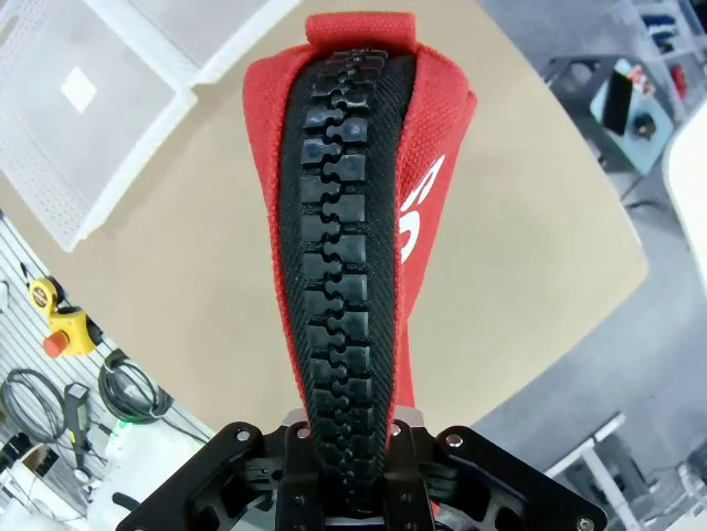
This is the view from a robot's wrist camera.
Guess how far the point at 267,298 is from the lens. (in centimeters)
44.4 cm

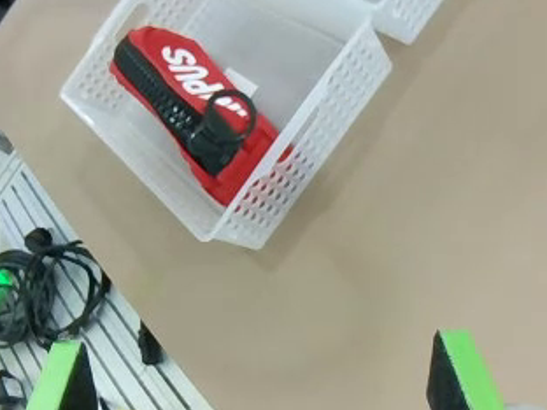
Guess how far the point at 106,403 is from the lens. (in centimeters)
75.0 cm

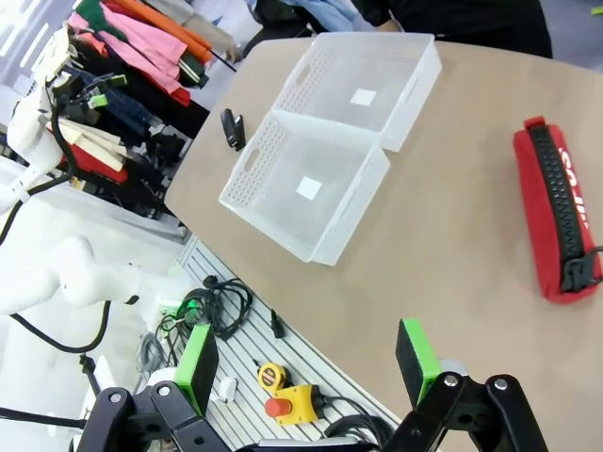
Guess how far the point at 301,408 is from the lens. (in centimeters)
58.4 cm

